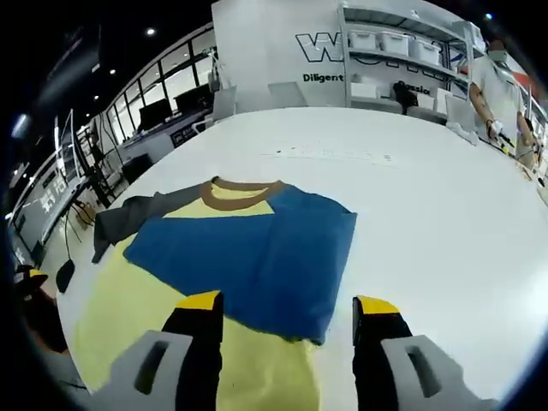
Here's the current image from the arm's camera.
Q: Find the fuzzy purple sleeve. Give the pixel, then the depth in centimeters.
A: can't see any fuzzy purple sleeve
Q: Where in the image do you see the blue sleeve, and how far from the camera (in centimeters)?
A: <248, 248>, 18.6 cm
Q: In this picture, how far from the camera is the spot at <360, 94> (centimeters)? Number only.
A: 140.2
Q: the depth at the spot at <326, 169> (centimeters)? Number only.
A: 29.3
